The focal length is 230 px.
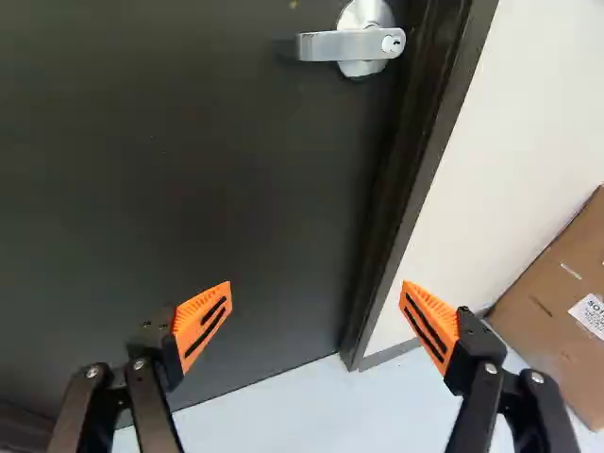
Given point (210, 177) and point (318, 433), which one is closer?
point (210, 177)

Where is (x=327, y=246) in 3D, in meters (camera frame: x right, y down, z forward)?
(0.040, 0.026, 0.513)

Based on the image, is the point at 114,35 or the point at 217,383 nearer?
the point at 114,35

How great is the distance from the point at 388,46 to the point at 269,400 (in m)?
0.985

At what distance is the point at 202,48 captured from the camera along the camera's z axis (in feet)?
0.803

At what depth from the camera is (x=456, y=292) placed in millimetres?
748

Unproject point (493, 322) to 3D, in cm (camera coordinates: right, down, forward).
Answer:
(83.5, 39.8, 101.9)

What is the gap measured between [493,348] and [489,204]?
51.1 centimetres

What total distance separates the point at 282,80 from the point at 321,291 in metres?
0.483

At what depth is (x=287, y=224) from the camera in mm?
433

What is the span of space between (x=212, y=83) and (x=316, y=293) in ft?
1.655

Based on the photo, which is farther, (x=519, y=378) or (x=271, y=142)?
(x=271, y=142)

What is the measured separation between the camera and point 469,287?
2.501ft

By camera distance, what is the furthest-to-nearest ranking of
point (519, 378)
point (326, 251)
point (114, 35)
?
point (326, 251) → point (114, 35) → point (519, 378)

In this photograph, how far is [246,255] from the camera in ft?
1.467

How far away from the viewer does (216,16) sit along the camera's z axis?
23.2 centimetres

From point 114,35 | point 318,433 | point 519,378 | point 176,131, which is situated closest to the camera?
point 519,378

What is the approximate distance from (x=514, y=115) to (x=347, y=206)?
0.307 metres

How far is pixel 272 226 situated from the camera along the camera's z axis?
424 millimetres

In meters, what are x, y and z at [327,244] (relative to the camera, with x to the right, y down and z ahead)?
(0.040, 0.022, 0.509)

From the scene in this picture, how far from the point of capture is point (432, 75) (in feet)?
0.925

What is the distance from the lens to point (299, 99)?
0.308 m

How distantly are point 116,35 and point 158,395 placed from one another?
32.1cm
